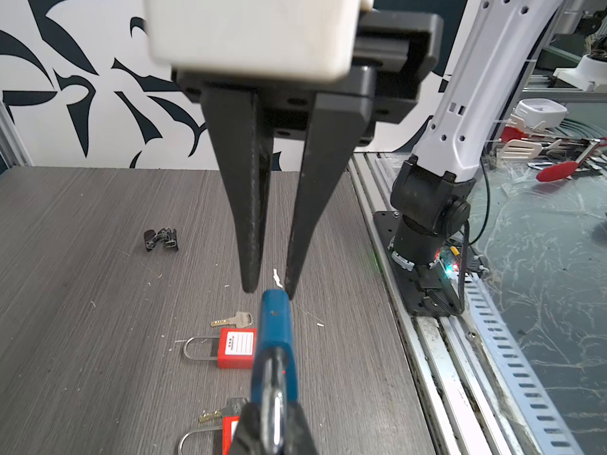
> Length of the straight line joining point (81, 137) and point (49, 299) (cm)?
approx 41.3 cm
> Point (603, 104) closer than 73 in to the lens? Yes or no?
yes
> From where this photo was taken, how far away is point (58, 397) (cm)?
I'd say 30.8 cm.
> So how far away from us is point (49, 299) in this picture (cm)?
Close to 39.4 cm.
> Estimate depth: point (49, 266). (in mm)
Approximately 436 mm.
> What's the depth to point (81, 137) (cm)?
Roughly 66.4 cm from the viewpoint.
